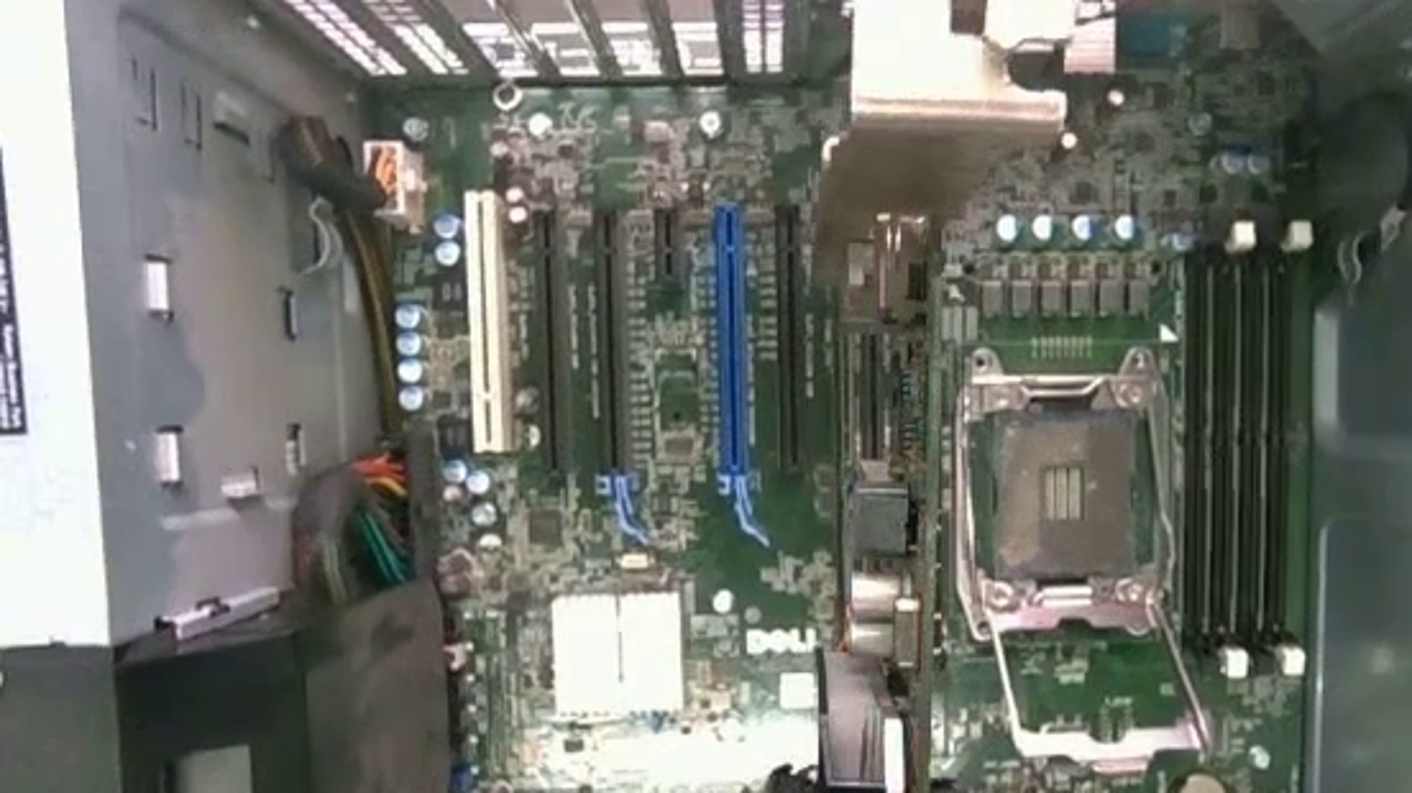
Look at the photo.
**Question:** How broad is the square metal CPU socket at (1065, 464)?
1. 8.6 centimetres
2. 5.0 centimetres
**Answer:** 2

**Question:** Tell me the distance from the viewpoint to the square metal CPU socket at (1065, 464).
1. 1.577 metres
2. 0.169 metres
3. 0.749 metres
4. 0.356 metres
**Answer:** 4

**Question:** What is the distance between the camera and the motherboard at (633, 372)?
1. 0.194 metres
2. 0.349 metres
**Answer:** 2

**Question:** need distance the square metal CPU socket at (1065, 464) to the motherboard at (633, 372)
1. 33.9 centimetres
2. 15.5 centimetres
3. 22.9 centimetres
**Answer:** 2

